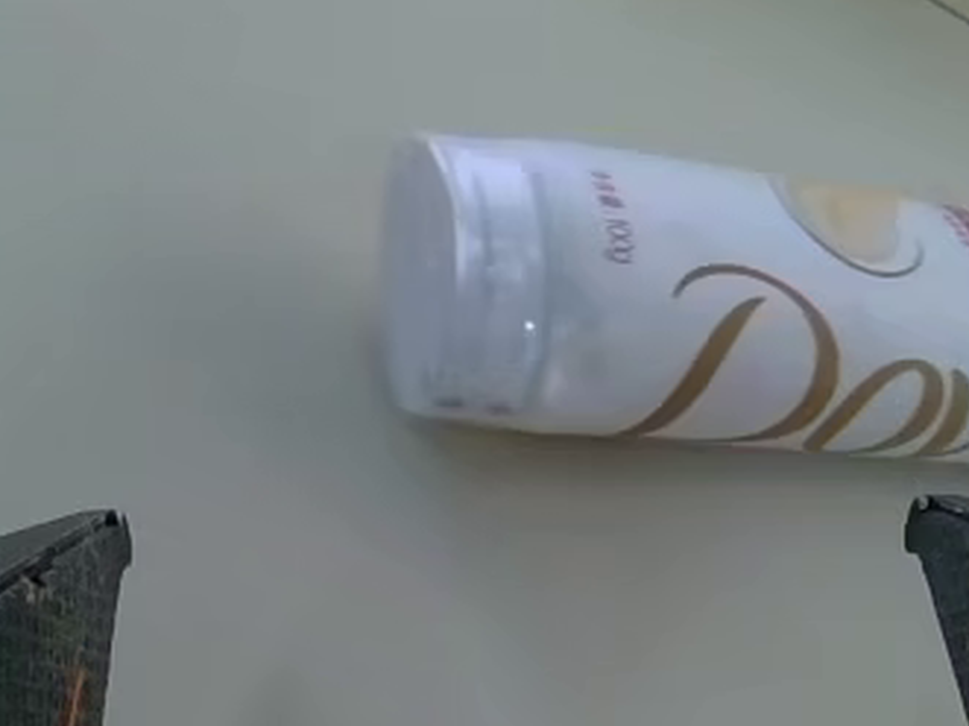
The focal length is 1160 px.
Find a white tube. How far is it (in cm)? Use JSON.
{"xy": [581, 288], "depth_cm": 14.3}
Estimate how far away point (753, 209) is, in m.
0.157
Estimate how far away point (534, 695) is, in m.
0.139
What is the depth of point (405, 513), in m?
0.152
